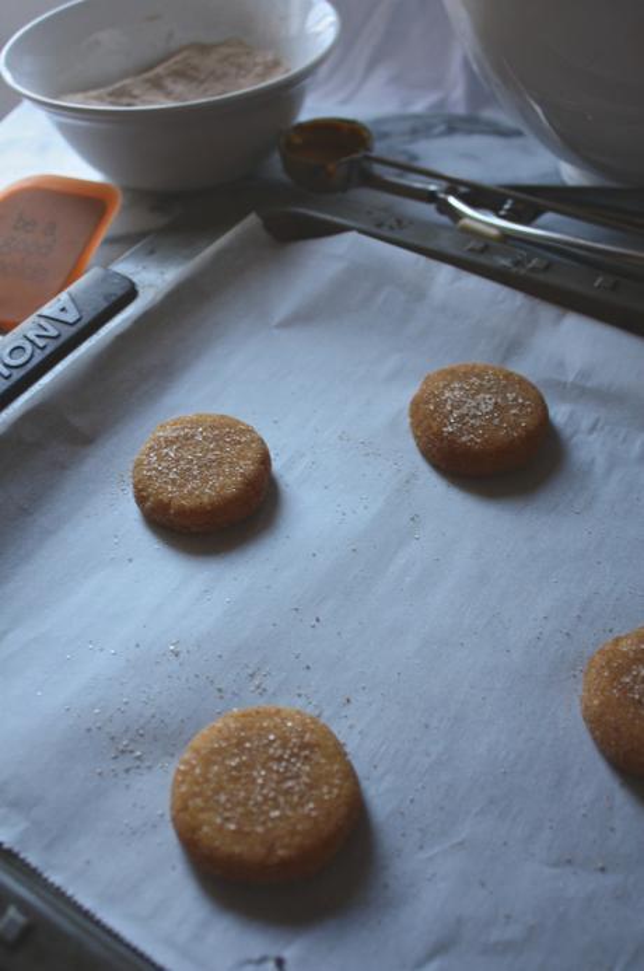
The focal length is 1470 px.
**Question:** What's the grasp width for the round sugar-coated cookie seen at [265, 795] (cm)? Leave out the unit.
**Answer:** 6.1

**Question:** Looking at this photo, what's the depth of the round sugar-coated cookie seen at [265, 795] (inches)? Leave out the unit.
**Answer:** 18.9

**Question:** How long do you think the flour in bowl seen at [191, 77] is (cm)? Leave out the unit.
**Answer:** 10.4

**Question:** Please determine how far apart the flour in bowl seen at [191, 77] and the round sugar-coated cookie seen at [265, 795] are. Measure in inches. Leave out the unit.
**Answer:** 14.7

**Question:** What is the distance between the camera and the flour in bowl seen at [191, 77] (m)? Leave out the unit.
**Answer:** 0.704

